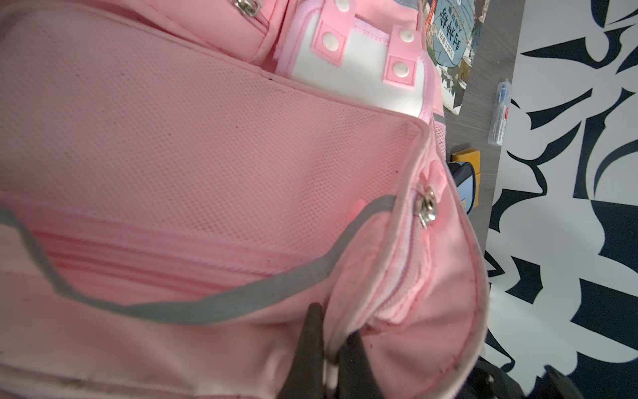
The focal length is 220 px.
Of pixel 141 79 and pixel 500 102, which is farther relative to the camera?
pixel 500 102

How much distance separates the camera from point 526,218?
569 mm

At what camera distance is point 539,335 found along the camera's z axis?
55.8 cm

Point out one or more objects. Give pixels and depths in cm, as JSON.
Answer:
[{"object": "bag", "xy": [206, 155], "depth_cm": 10.6}]

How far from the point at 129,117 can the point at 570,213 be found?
764 millimetres

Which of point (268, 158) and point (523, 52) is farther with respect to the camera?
point (523, 52)

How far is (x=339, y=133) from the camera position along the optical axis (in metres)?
0.14

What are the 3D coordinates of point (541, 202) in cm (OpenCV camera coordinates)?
(52.5, 2.7, 54.5)

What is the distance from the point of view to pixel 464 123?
429 mm

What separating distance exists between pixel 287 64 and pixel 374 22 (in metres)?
0.09

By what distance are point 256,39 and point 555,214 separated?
714mm

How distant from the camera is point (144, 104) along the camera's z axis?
101 millimetres

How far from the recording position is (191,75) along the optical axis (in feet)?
0.38

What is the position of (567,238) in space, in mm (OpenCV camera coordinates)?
(552, 103, 512)

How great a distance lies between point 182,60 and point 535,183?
29.11 inches

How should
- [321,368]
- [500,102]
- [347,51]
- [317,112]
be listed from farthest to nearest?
[500,102], [347,51], [317,112], [321,368]

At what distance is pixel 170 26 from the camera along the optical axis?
0.394ft

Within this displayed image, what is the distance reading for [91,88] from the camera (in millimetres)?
95
